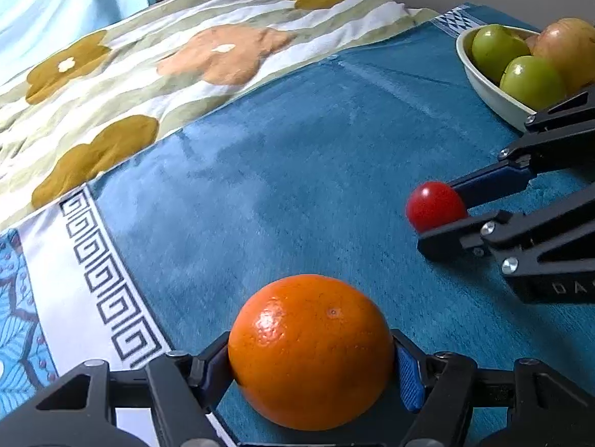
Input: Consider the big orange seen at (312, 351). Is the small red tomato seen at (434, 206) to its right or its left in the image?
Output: Right.
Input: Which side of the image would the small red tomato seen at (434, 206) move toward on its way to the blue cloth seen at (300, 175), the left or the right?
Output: Left.
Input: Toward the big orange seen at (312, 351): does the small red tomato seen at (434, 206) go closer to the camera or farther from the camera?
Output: Closer.
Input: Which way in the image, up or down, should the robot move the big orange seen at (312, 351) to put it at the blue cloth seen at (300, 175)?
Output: Up.
